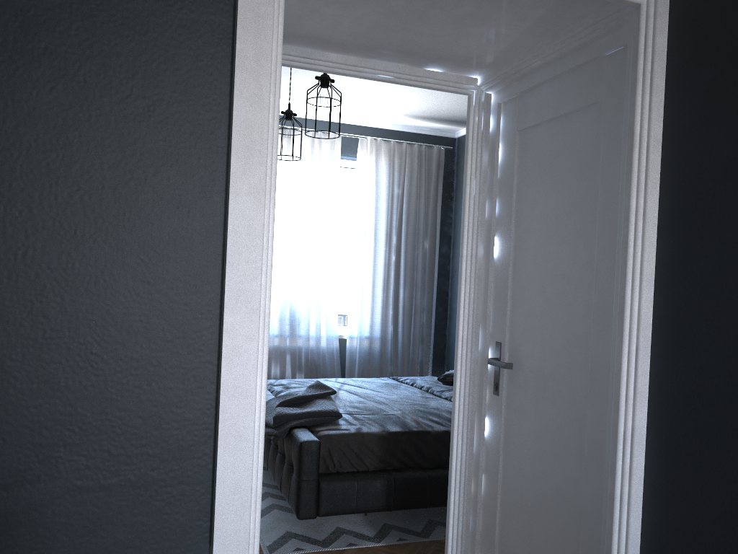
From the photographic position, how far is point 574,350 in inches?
81.9

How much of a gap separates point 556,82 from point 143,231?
155 centimetres

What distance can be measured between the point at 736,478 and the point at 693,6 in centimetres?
117

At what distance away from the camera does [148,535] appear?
4.42 ft

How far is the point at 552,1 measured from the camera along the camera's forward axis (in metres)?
1.86

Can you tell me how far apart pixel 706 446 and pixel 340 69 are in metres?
1.76

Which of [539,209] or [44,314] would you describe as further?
[539,209]

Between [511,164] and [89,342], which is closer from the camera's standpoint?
[89,342]

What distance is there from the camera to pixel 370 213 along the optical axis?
6263 millimetres

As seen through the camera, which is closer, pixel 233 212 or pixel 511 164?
pixel 233 212

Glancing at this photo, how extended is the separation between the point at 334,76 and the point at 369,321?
239cm

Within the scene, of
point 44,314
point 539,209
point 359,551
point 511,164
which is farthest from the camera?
point 359,551

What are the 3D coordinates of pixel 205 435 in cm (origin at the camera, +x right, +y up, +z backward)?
(-35, -32, -138)

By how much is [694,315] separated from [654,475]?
442 millimetres

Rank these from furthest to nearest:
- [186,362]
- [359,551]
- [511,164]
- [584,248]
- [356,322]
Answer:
[356,322] > [359,551] > [511,164] > [584,248] > [186,362]

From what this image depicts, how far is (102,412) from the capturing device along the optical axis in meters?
1.31

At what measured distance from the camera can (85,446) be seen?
4.27 feet

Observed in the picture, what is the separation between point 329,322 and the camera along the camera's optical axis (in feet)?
20.1

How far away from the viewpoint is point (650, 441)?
1715mm

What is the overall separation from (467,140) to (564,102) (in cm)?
53

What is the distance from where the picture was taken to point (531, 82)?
2331mm

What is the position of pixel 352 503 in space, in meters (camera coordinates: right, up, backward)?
(-0.09, -1.12, -3.33)

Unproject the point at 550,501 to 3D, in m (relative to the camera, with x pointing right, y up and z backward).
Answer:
(0.62, -0.72, -2.16)
